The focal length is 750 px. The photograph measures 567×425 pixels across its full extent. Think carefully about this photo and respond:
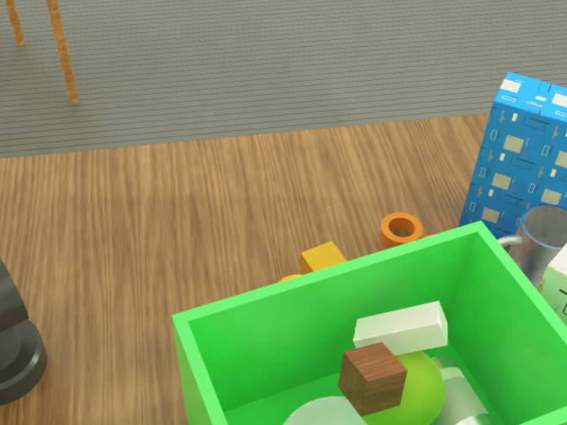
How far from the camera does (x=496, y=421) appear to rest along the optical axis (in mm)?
748

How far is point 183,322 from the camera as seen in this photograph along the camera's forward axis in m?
0.619

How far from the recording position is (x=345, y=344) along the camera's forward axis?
29.48 inches

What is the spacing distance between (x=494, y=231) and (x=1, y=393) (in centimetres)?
58.1

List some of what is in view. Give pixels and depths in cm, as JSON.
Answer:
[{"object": "block", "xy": [371, 378], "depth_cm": 60.2}, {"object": "box", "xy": [545, 157], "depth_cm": 81.0}]

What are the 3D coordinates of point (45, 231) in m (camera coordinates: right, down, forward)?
(-0.290, 0.023, 0.914)

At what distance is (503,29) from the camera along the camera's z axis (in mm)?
2576

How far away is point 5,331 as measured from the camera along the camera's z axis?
71.7cm

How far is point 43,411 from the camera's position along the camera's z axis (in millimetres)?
747

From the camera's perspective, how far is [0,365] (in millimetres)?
734

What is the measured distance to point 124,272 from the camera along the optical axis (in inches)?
34.34

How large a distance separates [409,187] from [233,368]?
1.292 feet

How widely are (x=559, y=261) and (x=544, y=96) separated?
0.682ft

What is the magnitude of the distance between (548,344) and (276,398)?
0.271 meters

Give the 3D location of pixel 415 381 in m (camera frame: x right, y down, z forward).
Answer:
(0.114, 0.147, 0.654)
